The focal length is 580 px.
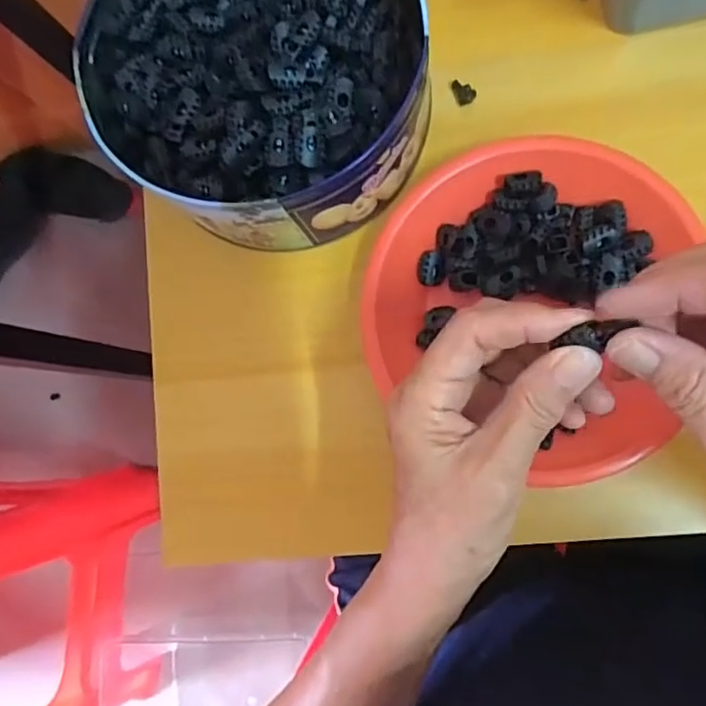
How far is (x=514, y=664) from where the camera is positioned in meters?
0.340

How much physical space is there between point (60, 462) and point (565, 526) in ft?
2.882

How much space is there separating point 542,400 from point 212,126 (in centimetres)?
24.3

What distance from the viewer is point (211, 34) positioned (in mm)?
364

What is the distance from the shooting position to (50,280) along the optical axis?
1.037 metres

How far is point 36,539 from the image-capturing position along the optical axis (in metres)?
0.731

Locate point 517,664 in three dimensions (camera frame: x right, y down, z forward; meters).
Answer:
(0.099, 0.186, 0.340)

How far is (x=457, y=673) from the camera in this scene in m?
0.336

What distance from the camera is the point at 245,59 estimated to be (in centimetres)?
33.7

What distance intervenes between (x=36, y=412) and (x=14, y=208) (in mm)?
355

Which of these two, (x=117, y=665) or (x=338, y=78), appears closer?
(x=338, y=78)

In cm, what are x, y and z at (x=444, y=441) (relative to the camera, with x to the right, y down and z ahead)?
(3.7, 3.5, 22.9)

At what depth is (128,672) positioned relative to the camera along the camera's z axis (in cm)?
85.8

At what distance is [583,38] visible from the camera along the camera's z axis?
365 mm

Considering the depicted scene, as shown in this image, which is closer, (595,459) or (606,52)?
(595,459)

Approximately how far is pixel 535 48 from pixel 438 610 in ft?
1.121

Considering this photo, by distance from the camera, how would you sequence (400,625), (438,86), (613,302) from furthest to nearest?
(438,86), (400,625), (613,302)

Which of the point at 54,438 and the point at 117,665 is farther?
the point at 54,438

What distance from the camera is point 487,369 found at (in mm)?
256

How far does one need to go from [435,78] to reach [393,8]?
1.86 inches

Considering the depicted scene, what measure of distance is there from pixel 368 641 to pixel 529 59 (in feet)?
1.162

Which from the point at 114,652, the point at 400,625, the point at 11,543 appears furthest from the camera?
the point at 114,652

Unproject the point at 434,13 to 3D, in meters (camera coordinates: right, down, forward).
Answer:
(0.054, -0.222, 0.382)
